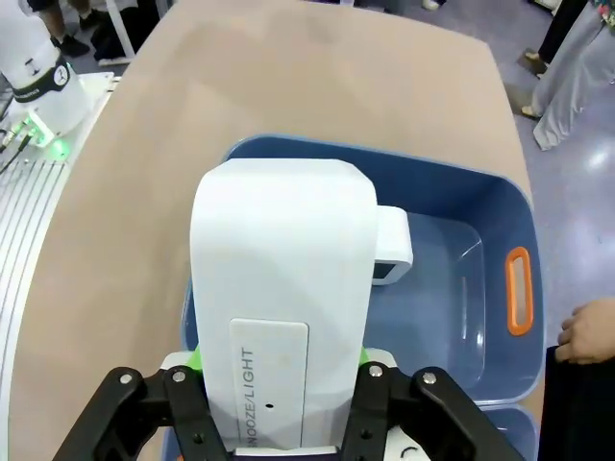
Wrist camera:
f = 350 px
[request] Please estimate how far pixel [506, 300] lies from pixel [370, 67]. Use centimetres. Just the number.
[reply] 36.3
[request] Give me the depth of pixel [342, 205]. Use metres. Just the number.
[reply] 0.082
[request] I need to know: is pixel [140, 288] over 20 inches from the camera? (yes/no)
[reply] No.
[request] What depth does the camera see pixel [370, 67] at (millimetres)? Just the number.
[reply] 460
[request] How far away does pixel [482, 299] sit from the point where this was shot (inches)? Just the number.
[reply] 12.8
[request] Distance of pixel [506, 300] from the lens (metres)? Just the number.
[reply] 0.290
